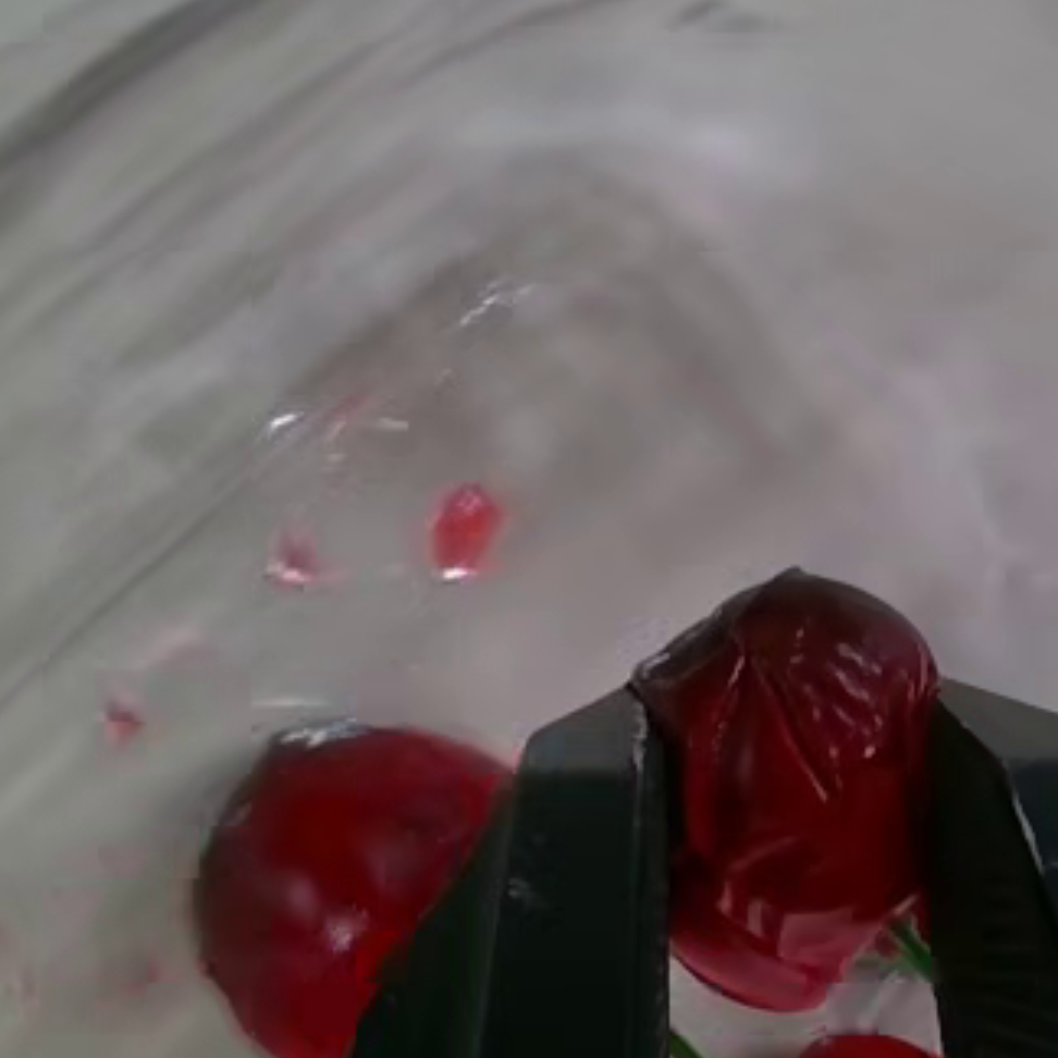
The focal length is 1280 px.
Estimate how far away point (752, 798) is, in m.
0.09
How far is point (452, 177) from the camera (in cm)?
13.0
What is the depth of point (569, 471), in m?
0.14
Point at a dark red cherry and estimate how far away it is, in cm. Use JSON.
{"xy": [785, 769], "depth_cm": 8.6}
